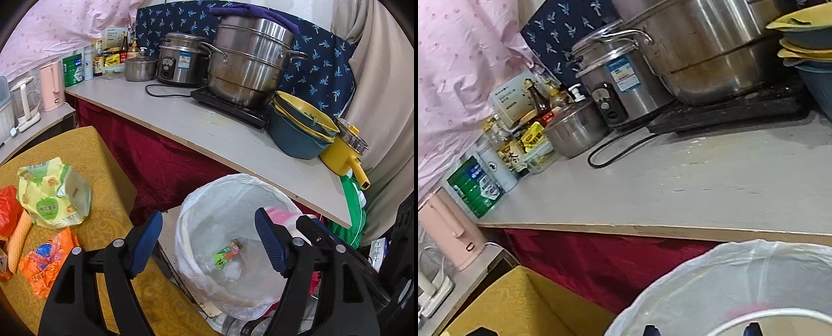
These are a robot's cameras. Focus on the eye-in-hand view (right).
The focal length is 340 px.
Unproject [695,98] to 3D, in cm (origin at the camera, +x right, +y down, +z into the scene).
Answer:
(10.7, -11.4, 52.4)

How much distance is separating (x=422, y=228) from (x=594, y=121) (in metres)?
0.69

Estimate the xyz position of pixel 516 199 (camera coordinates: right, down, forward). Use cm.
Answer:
(-31.5, 7.6, 94.5)

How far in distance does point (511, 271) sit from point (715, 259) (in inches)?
17.95

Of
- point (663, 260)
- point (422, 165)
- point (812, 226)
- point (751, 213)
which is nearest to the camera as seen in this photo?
point (812, 226)

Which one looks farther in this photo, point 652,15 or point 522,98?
point 522,98

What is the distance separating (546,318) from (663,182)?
0.854 ft

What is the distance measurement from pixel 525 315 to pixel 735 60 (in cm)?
46.5

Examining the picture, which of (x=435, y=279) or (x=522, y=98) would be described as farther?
(x=522, y=98)

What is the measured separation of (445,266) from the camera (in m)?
0.95

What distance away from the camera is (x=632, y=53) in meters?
0.73

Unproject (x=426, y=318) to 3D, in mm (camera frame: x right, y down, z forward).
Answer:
(-612, 379, 803)

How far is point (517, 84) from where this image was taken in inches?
52.48

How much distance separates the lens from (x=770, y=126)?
1.458ft

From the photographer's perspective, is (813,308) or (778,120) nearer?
(813,308)

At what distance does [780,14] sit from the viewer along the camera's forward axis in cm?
42.6

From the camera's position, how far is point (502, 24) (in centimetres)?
123.9

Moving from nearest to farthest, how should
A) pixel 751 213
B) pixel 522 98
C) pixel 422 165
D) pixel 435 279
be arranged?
pixel 751 213
pixel 435 279
pixel 422 165
pixel 522 98

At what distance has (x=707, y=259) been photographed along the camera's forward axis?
0.27 m

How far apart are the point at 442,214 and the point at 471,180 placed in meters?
0.20

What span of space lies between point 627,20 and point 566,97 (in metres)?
0.75

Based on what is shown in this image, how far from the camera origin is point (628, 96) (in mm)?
767

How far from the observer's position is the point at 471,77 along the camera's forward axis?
47.72 inches
